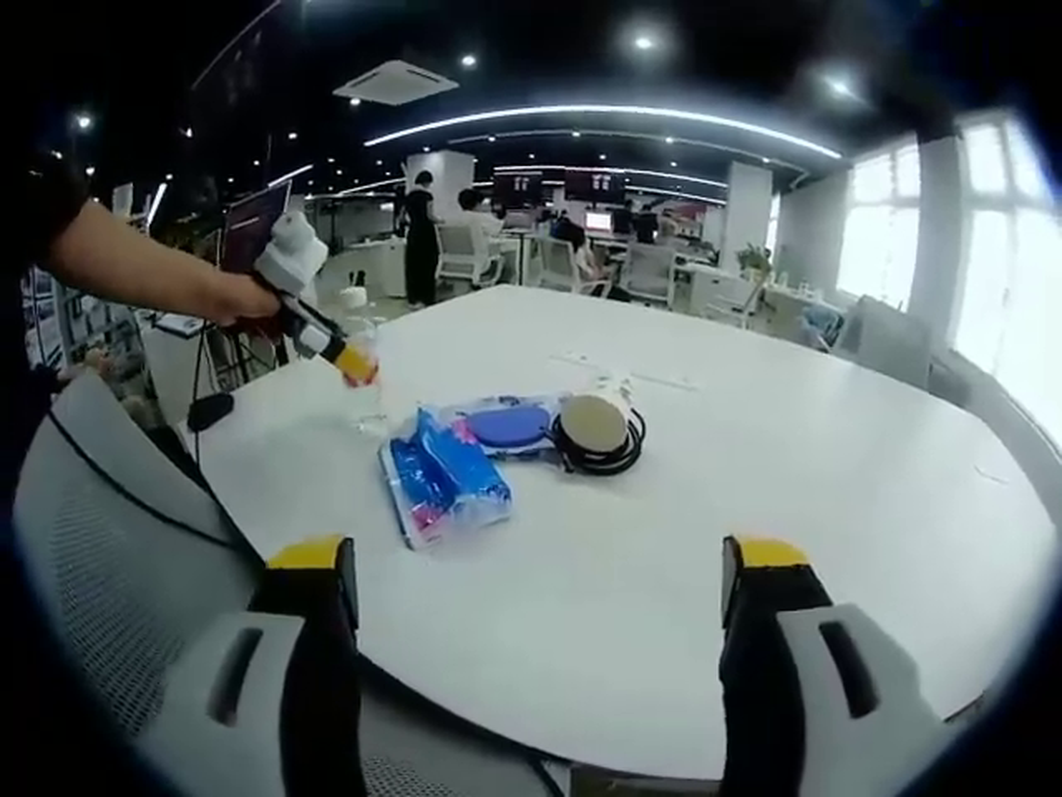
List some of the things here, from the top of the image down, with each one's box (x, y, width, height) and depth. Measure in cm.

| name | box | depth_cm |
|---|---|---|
| computer monitor | [564, 169, 62, 37] | 291.2 |
| computer monitor | [493, 173, 50, 36] | 330.0 |
| computer monitor | [586, 211, 26, 21] | 309.4 |
| white office chair | [436, 224, 65, 63] | 286.2 |
| white office chair | [538, 237, 71, 59] | 255.2 |
| white office chair | [621, 242, 54, 67] | 297.1 |
| green potted plant | [737, 244, 35, 37] | 285.3 |
| white office chair | [700, 272, 63, 57] | 267.1 |
| blue oval case | [465, 405, 86, 45] | 42.1 |
| black coiled cable | [549, 408, 98, 69] | 36.5 |
| blue plastic package | [380, 408, 133, 142] | 29.0 |

